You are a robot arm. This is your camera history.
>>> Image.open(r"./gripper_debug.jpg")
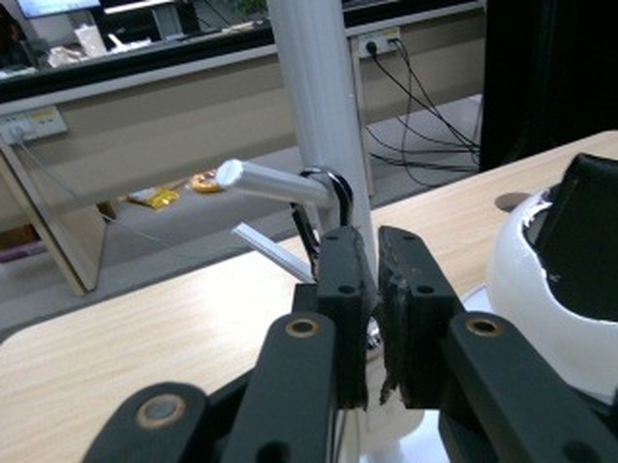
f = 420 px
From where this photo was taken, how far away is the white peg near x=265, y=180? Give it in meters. 0.104
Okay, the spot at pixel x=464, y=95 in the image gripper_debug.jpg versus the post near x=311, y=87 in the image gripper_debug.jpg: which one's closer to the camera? post near x=311, y=87 in the image gripper_debug.jpg
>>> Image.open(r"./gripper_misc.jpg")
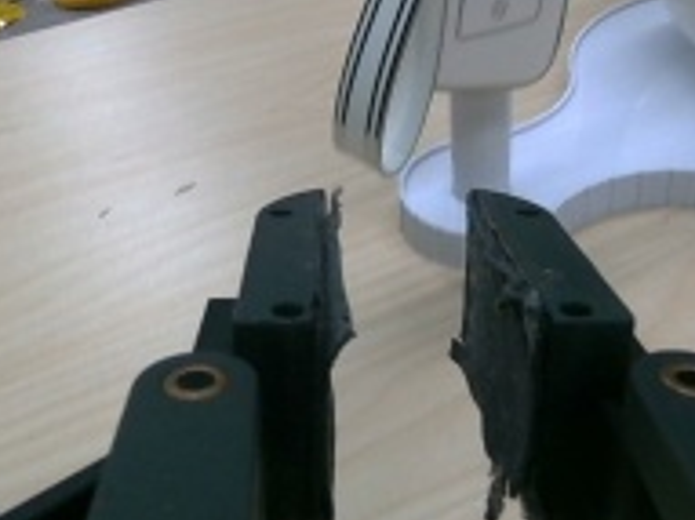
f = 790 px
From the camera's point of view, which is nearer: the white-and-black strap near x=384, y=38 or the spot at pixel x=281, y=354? spot at pixel x=281, y=354
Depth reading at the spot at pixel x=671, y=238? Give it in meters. 0.263
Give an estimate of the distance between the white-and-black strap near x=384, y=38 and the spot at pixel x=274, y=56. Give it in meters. 0.198
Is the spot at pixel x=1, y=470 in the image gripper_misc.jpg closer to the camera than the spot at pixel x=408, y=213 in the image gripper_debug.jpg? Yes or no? yes
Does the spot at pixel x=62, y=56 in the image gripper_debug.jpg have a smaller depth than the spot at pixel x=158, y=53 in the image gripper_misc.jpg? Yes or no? no
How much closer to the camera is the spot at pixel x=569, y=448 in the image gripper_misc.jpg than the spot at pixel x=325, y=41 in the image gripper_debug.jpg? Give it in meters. 0.032
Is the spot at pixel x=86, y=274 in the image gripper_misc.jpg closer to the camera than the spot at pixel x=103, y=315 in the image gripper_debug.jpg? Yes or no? yes
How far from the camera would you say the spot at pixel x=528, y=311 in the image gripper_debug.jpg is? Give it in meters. 0.217
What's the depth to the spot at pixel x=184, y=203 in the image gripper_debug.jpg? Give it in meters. 2.174
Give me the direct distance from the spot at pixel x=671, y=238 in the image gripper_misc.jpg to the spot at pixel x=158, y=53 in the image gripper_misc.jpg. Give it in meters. 0.267
